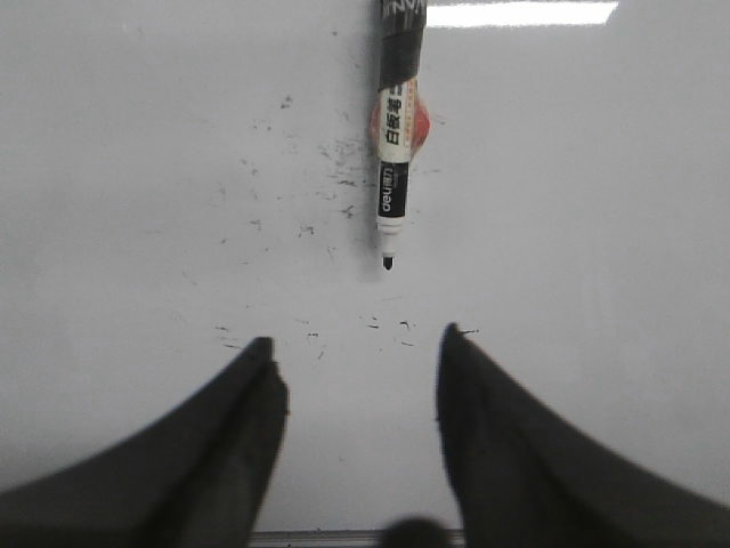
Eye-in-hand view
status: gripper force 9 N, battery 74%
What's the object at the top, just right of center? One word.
Marker
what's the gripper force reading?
The gripper force is 9 N.
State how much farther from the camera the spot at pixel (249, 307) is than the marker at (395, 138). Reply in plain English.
Subtracting the depth of the marker at (395, 138) from that of the spot at pixel (249, 307) gives 72 mm.
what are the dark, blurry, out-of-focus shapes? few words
the gripper's fingers
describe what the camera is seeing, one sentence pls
A marker with its tip pointing down is in front of a white board-like surface with small dark ink marks, with two blurry dark gripper fingers at the bottom.
